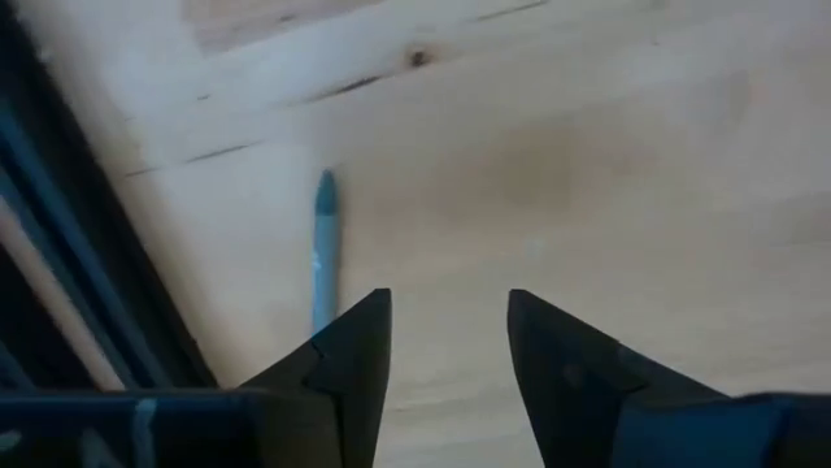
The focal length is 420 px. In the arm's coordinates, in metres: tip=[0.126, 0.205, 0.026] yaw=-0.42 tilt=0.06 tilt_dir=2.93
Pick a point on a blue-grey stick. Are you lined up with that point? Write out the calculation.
Blue-grey stick: pixel (322, 247)
Spot straight below the gripper: (454, 247)
Offset right in the image ~ -0.048 m
Offset up in the image ~ -0.001 m
Image right, in the arm's axes = (cos(yaw), sin(yaw)) = (cos(-0.42), sin(-0.42)) = (0.913, -0.408)
Image up, in the arm's axes = (-sin(yaw), cos(yaw)) = (0.408, 0.913)
Move = offset right * image right + offset up * image up = -0.048 * (0.913, -0.408) + (-0.001) * (0.408, 0.913) = (-0.044, 0.019) m
Target = tip + move = (0.126, 0.205) + (-0.044, 0.019) = (0.082, 0.224) m
Length of the move = sqrt((-0.044)**2 + 0.019**2) = 0.048 m
Lined up (within 0.02 m)? 0.048 >= 0.02, so no
